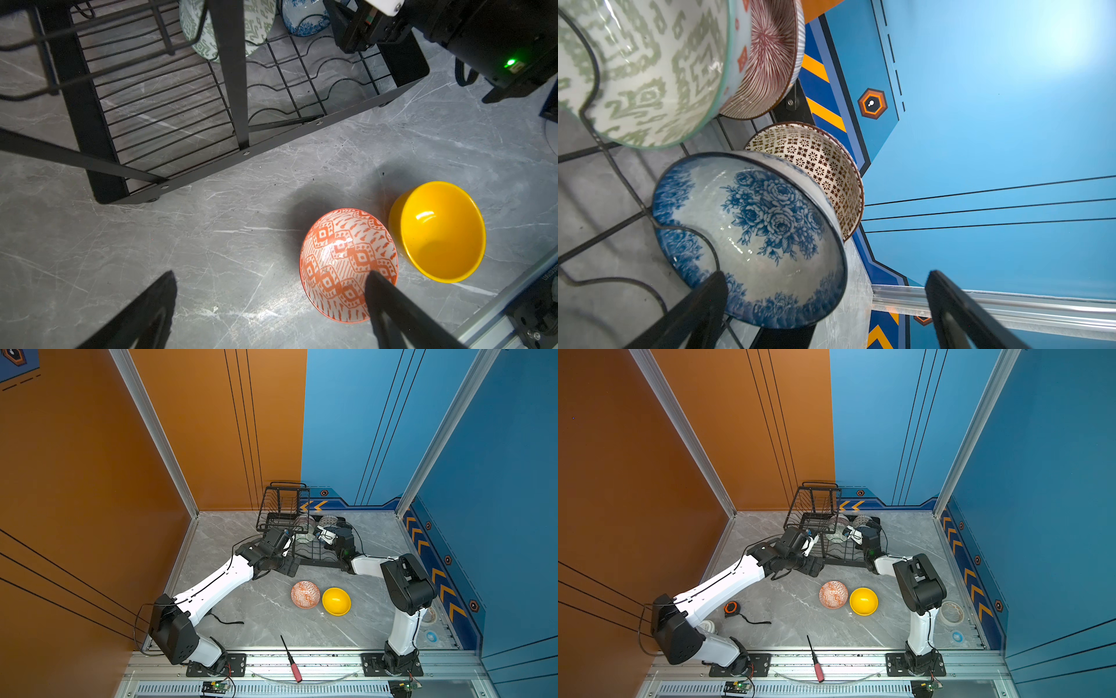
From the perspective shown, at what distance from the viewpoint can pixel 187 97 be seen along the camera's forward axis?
28.4 centimetres

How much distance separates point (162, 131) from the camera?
275mm

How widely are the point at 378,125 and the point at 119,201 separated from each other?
355mm

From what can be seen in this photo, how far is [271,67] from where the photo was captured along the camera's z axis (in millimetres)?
302

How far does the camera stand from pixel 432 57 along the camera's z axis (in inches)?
13.25

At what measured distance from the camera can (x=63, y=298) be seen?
23.8 centimetres

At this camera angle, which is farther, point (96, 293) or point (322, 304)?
point (96, 293)

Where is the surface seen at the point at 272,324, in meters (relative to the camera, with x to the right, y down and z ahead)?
(0.000, 0.188, 0.255)

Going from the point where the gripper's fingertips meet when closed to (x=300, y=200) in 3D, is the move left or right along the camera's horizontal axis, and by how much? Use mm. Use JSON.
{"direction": "right", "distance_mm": 41}

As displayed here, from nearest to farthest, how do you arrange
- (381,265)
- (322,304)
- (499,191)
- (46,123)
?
1. (322,304)
2. (381,265)
3. (46,123)
4. (499,191)

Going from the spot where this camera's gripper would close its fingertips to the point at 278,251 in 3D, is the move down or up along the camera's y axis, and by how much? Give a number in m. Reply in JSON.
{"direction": "down", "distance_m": 0.053}

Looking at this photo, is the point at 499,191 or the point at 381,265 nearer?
the point at 381,265

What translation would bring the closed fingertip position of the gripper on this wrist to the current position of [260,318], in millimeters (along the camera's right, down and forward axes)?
(-15, 129, 160)

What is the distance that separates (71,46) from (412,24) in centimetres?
38.6

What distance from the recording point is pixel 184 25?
22.3 cm

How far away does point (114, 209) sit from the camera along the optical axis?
0.257 m

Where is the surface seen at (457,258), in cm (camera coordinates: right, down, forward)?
(23.4, 10.4, 24.7)

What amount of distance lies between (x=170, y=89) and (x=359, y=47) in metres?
0.254

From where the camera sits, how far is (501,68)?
5.32 inches

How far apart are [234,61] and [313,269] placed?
244 mm

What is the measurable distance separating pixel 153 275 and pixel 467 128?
518mm

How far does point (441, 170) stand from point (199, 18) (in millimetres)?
411

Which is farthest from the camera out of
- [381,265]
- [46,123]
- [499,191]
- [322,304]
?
[499,191]

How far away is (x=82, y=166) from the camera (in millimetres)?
115

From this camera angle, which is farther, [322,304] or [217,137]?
[217,137]

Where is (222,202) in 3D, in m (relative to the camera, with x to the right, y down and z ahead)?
(-0.069, 0.041, 0.270)

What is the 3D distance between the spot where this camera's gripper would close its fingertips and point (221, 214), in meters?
0.187
